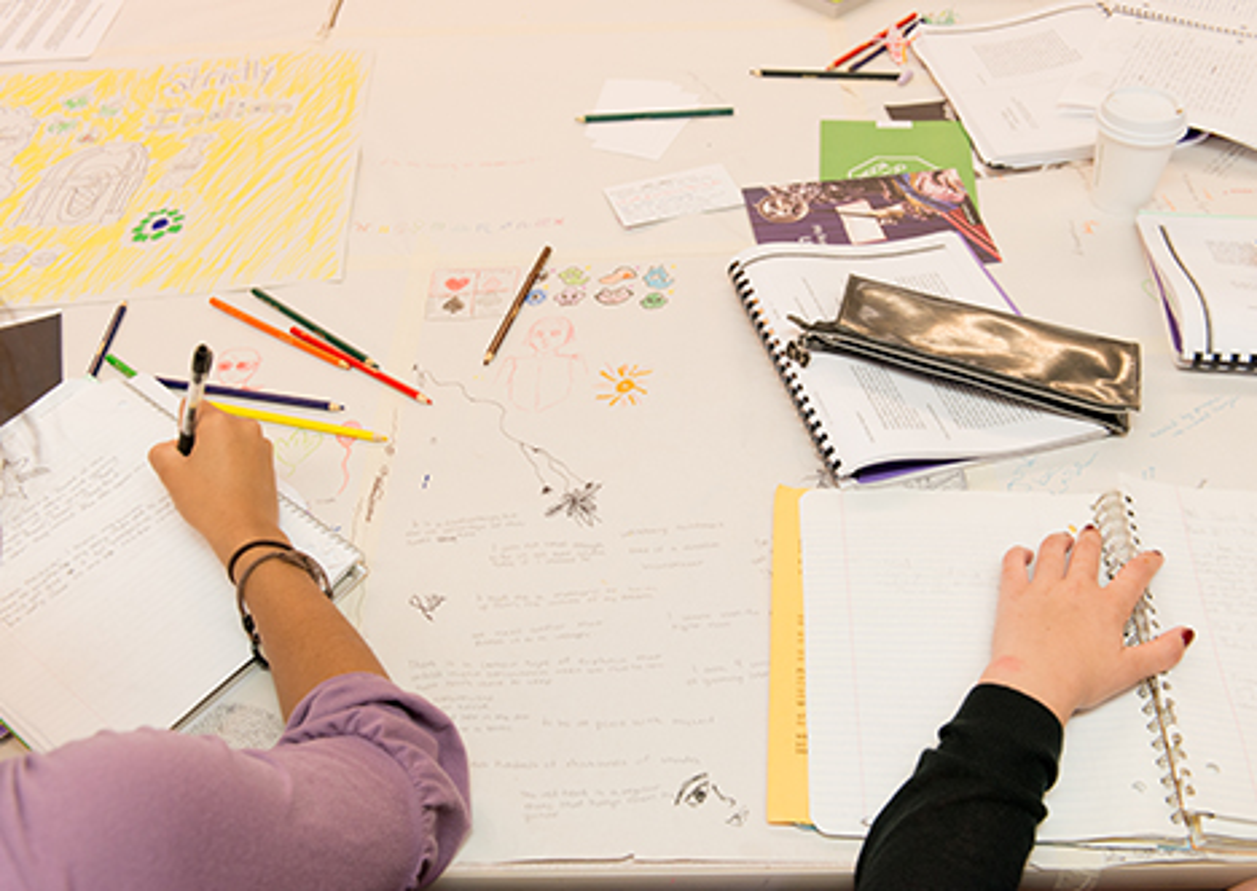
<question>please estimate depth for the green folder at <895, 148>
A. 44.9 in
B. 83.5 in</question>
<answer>A</answer>
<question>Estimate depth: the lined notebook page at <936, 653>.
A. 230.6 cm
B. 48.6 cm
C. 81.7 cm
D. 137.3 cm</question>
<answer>C</answer>
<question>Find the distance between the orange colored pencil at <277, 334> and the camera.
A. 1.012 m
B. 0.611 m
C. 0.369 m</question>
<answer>A</answer>
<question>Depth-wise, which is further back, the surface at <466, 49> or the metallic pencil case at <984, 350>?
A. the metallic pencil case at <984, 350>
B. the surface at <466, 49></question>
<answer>B</answer>
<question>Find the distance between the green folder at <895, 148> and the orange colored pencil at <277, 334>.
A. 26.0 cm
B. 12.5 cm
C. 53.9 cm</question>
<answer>C</answer>
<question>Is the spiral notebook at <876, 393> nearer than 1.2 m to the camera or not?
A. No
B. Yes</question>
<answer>B</answer>
